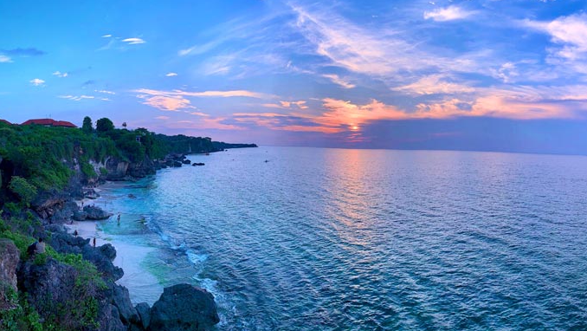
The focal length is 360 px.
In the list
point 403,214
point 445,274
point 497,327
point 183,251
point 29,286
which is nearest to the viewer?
point 29,286

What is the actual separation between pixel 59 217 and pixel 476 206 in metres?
77.1

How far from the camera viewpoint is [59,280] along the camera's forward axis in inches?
781

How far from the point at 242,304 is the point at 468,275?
24.3 metres

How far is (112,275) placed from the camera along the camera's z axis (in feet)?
116

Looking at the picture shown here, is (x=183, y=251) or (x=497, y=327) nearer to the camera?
(x=497, y=327)

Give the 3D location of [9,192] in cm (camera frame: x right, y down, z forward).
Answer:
(-3906, 377, 4998)

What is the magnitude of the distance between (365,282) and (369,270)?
3.35 metres

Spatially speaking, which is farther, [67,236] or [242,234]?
[242,234]

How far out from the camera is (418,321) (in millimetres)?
29648

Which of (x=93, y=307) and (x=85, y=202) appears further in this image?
(x=85, y=202)

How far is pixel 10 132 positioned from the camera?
221 feet

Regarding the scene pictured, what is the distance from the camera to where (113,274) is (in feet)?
118

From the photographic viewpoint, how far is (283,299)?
34.4m

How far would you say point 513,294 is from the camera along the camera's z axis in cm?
3368

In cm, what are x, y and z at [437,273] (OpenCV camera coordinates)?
(1597, 1193, 3903)

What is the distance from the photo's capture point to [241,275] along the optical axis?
133 feet

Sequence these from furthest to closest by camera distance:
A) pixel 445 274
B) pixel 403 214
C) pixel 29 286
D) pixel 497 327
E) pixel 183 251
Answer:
pixel 403 214
pixel 183 251
pixel 445 274
pixel 497 327
pixel 29 286

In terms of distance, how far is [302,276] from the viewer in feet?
129

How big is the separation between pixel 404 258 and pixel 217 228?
3157 centimetres

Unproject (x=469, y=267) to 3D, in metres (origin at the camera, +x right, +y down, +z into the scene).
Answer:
(20.24, 11.68, 40.39)

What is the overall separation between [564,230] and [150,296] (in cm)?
5871

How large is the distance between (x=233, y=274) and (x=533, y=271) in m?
33.4
